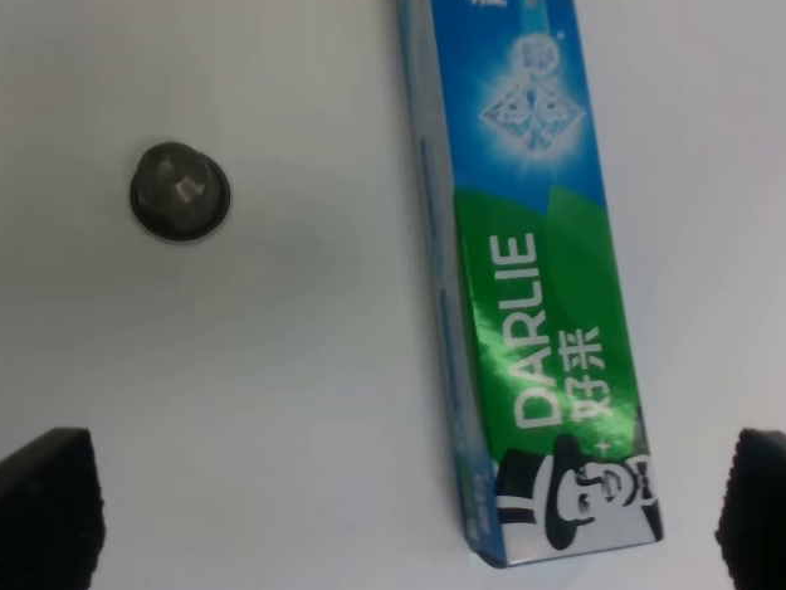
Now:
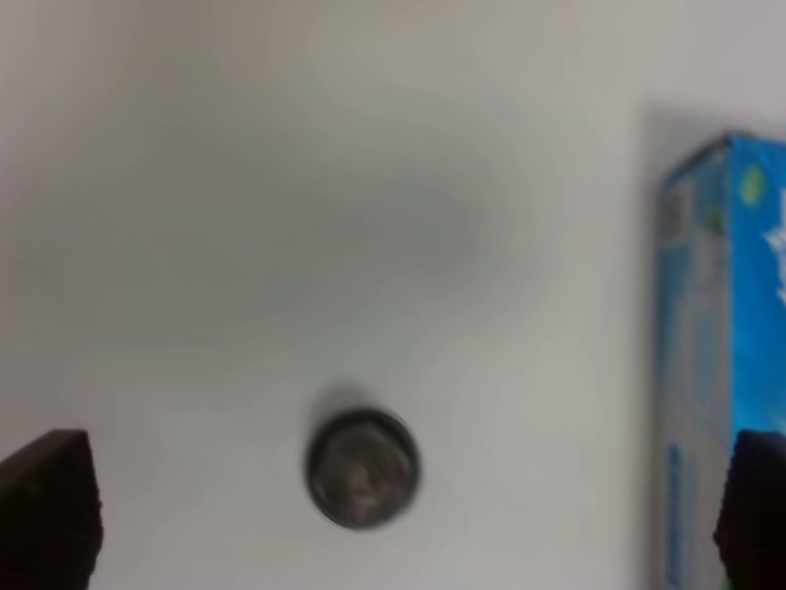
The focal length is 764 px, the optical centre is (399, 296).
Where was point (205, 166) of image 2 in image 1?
out of view
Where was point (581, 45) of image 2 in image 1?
out of view
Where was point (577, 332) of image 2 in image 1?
[345, 82]
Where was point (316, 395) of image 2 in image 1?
[139, 147]
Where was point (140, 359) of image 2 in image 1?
out of view
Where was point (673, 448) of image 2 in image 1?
[424, 148]
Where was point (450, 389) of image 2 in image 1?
[250, 133]
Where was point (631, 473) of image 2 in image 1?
[401, 181]
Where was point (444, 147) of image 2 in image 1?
out of view
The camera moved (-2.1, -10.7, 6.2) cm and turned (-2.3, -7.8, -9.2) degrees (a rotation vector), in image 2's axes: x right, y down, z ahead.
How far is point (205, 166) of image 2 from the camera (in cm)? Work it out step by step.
Same point in image 1: out of view, so can't triangulate
Estimated depth ≈ 23.2 cm
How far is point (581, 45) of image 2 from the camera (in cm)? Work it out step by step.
Same point in image 1: out of view, so can't triangulate
Estimated depth ≈ 24.9 cm
